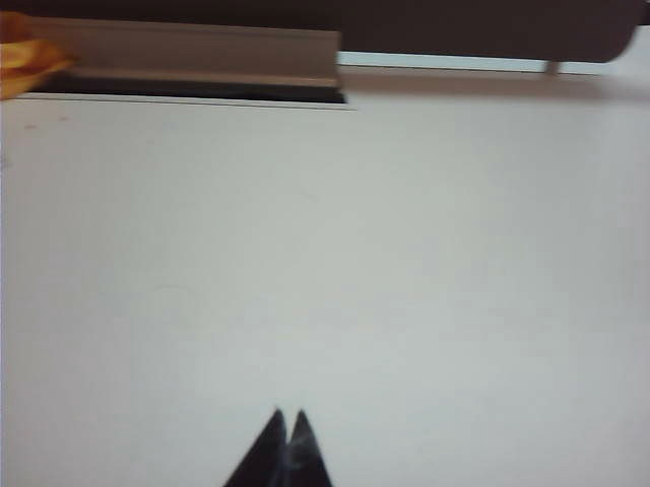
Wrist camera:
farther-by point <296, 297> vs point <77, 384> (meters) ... 0.057
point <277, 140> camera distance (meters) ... 0.457
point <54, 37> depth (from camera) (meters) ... 0.553
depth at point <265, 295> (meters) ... 0.286
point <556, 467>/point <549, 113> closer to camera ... point <556, 467>
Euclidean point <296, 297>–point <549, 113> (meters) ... 0.437
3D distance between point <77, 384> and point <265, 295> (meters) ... 0.108
